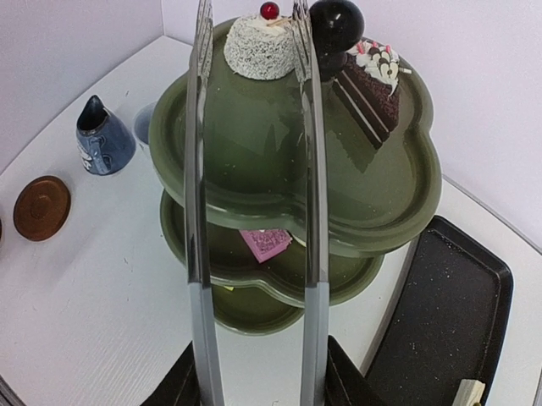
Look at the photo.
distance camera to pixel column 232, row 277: 23.5 centimeters.
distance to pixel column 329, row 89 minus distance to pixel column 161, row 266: -17.5 centimeters.
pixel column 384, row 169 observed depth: 17.1 centimeters.
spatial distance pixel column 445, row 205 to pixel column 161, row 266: 48.9 centimeters.
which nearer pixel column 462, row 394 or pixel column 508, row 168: Pixel column 462, row 394.
